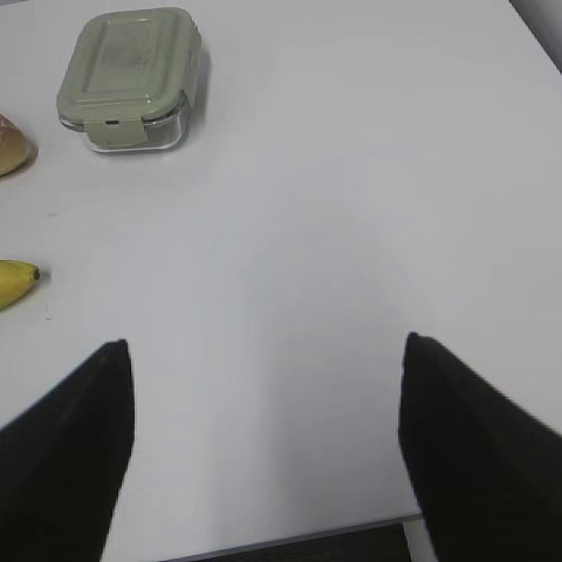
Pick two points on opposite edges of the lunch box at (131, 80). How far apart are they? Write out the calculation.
True size ≈ 10.6 cm
Edge pixels: (62, 80), (198, 80)
Apparent size = 198 − 62 = 136 px
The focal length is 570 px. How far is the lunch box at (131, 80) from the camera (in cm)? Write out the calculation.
Distance = focal length × true size / apparent size = 570 × 10.6 / 136 = 44.4 cm
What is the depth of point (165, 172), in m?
0.47
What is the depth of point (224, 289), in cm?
39.5
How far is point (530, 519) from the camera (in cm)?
6.7
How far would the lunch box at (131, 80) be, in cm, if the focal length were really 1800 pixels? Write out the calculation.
Distance = focal length × true size / apparent size = 1800 × 10.6 / 136 = 140.3 cm
